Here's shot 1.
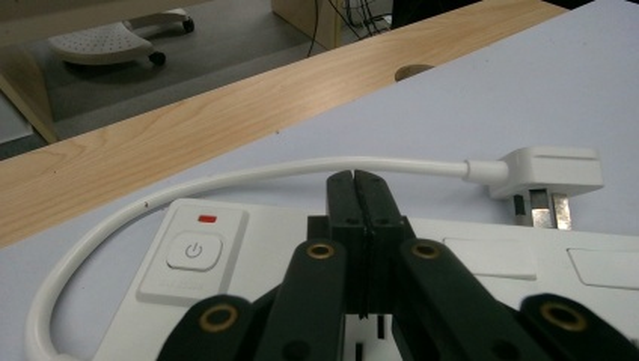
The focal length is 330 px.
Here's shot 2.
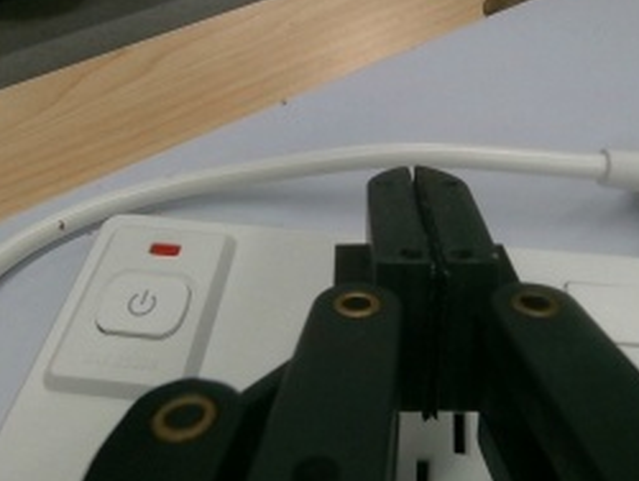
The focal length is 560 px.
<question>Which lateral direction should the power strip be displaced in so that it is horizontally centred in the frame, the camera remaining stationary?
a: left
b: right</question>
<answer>b</answer>
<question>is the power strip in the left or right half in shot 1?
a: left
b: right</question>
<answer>a</answer>
